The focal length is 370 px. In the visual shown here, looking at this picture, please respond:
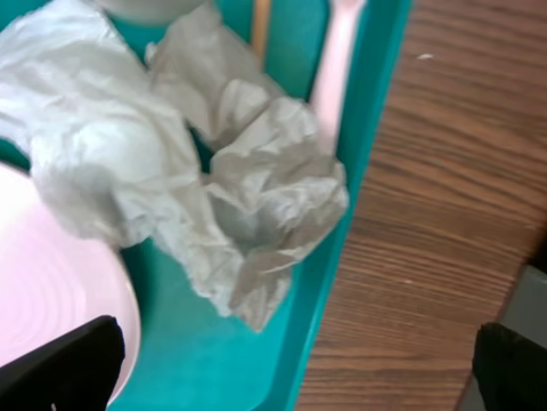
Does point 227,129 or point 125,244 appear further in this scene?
point 125,244

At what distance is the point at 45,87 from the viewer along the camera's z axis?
148 millimetres

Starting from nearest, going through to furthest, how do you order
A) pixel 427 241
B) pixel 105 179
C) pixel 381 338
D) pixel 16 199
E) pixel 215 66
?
pixel 215 66, pixel 105 179, pixel 16 199, pixel 427 241, pixel 381 338

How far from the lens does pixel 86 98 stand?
149 millimetres

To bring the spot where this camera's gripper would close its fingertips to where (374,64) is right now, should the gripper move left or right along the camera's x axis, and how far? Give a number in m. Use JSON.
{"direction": "right", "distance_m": 0.043}

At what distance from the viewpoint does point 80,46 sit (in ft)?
0.511

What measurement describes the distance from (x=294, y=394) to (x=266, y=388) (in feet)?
0.086

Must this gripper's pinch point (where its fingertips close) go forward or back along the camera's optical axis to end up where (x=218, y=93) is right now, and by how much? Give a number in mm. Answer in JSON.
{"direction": "forward", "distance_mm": 41}

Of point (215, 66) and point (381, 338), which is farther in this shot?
point (381, 338)

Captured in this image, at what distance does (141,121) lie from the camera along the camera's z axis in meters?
0.152

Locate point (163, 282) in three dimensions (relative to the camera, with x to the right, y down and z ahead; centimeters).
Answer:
(-6.4, 4.5, 22.2)

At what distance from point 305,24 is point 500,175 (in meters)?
0.143

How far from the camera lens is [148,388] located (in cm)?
24.9

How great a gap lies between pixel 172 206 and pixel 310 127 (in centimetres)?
7.1

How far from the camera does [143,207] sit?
17.7 cm

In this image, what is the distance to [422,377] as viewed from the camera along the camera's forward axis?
264 millimetres

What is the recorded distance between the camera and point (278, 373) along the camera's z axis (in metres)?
0.247

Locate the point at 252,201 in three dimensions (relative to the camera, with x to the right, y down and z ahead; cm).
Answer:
(-0.9, -0.2, 16.2)

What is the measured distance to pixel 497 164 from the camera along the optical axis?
21.0 centimetres

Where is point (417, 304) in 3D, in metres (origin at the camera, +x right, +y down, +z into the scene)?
(0.097, 0.066, 0.241)

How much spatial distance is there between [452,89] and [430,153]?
3.6 centimetres

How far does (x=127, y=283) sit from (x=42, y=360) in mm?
143

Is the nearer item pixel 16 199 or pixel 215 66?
pixel 215 66

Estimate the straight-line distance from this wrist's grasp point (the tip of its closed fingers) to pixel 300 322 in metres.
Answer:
0.137

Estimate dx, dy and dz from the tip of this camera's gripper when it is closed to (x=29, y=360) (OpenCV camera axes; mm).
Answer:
(-51, -5, -24)

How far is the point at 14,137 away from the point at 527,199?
10.85 inches

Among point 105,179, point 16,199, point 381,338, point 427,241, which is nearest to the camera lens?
point 105,179
